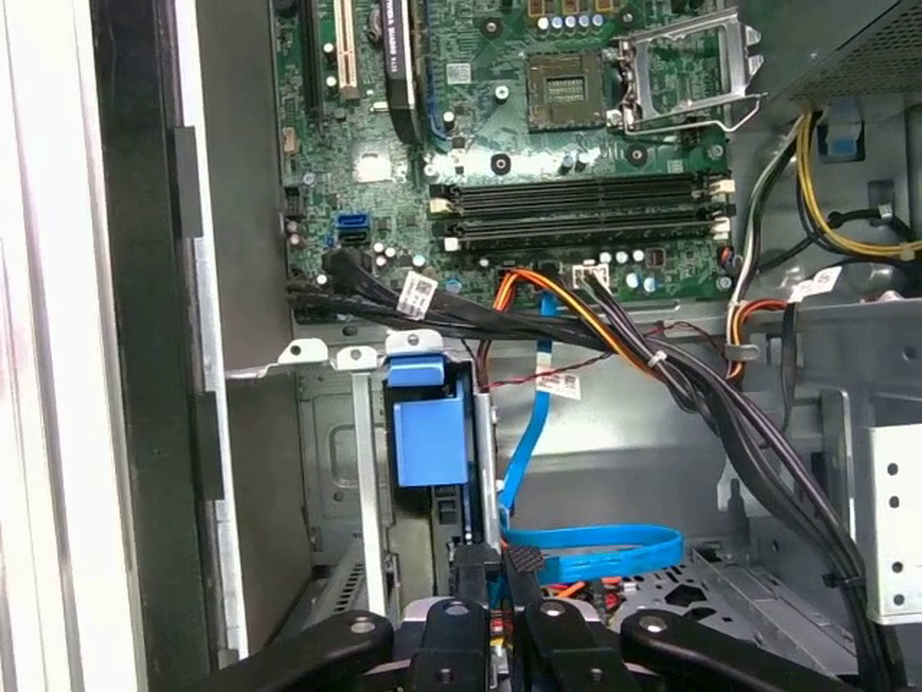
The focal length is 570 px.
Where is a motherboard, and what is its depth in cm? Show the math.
Pixel: (453, 143)
Edge pixels: (281, 152), (728, 152)
Apparent size = 728 - 281 = 447 px
True size: about 24.5 cm
Distance from the camera = focal length * true size / apparent size = 570 * 24.5 / 447 = 31.2 cm
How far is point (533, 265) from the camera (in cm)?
30.5
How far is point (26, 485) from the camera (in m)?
0.159
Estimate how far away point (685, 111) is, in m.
0.304
